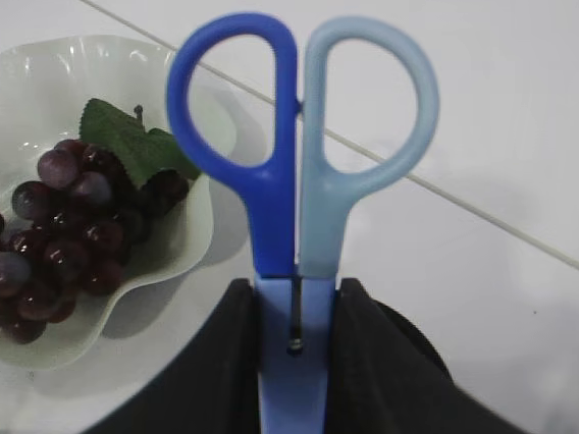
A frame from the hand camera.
* **farther item, the point at (54, 58) vs the point at (62, 288):** The point at (54, 58)
* **farther item, the point at (20, 196) vs the point at (467, 91):** The point at (467, 91)
* **farther item, the point at (283, 412) vs the point at (108, 13):** The point at (108, 13)
* **measured depth of the point at (71, 75):** 34.6 cm
* **point-to-point distance the point at (108, 13)–the point at (283, 412):** 42.6 cm
